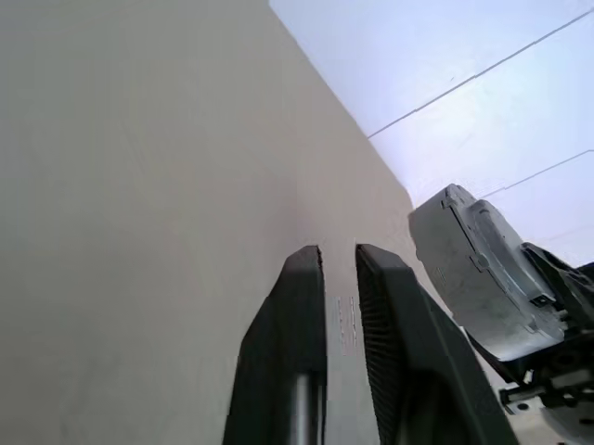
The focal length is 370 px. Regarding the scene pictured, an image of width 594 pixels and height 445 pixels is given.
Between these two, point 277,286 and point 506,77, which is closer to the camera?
point 277,286

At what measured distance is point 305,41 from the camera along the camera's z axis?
0.555 metres

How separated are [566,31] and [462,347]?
2.269 ft

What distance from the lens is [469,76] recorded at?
59.9cm

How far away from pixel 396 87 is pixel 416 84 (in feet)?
0.107

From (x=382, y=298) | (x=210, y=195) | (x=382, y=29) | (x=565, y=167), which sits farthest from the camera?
(x=565, y=167)

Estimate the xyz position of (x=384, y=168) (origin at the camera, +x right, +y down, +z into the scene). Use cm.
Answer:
(17.8, -11.2, 73.9)

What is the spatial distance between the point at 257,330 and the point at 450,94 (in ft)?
2.175

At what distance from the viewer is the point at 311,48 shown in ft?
1.849

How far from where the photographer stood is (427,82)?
60.6cm

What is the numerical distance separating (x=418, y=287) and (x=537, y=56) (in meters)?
0.679

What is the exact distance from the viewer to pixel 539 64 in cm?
58.4

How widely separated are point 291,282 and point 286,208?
238 mm

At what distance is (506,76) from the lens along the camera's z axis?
1.966ft

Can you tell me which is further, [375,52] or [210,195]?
[375,52]

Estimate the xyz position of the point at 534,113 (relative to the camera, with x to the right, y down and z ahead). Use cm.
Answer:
(42.3, -19.7, 64.7)

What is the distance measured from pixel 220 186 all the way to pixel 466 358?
205 mm

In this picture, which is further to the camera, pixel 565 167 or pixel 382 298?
pixel 565 167

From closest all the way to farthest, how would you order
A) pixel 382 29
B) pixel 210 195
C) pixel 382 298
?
1. pixel 382 298
2. pixel 210 195
3. pixel 382 29

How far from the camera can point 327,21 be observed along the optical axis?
1.756 feet

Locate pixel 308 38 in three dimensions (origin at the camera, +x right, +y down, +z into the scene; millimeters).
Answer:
(19, -280, 551)

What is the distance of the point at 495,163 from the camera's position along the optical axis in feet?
2.371

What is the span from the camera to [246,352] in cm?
6.4
